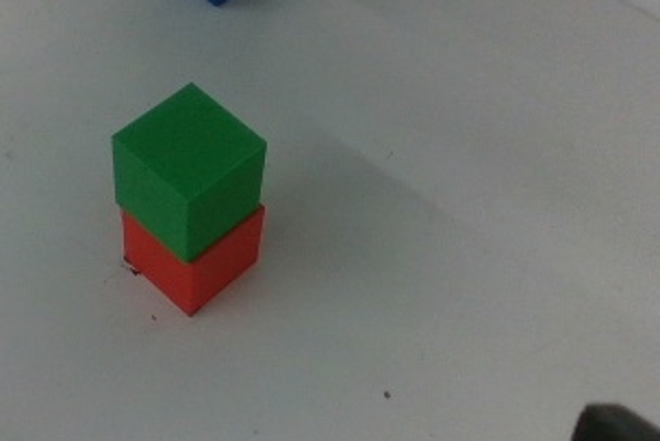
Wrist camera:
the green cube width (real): 6.9 cm
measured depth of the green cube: 43.1 cm
